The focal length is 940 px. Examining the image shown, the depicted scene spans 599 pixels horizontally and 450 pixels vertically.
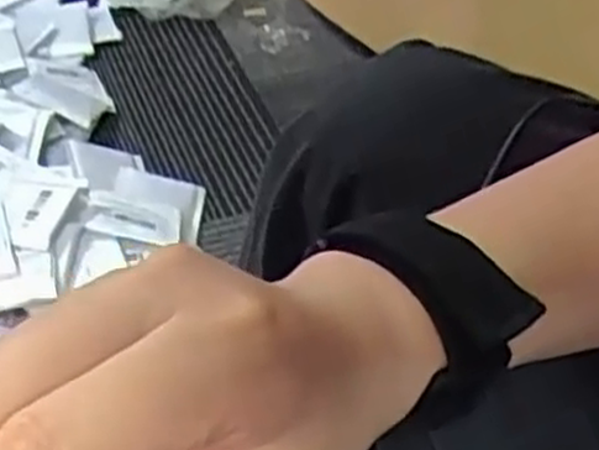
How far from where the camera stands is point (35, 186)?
1.047 metres

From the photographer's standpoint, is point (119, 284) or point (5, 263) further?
point (5, 263)

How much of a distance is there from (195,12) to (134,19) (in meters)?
0.103

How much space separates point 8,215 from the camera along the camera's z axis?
39.51 inches

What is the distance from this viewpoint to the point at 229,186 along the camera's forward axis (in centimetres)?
119.9

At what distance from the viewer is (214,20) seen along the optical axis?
1.563 metres

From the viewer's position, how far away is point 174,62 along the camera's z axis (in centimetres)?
144.2

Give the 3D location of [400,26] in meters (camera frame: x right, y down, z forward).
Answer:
(0.162, -0.317, 1.530)

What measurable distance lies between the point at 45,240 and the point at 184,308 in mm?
864

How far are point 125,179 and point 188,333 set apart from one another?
3.347 ft

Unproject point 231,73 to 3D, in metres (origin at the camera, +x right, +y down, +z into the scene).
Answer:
(-0.099, -0.218, 1.378)

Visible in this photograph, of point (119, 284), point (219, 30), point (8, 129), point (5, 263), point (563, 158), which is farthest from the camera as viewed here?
point (219, 30)

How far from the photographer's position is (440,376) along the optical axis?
0.240 meters

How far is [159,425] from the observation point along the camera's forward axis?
154mm

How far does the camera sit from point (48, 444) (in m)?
0.145

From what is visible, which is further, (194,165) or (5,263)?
(194,165)

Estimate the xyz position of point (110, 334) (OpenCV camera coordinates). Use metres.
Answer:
(-0.033, 0.019, 0.165)

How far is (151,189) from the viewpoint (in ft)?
3.826

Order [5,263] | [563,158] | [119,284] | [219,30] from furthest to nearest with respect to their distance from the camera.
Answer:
[219,30] → [5,263] → [563,158] → [119,284]

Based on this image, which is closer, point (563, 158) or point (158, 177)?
point (563, 158)

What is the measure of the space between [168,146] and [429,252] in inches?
39.40

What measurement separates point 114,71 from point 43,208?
17.83 inches

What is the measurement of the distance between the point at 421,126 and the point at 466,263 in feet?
0.485
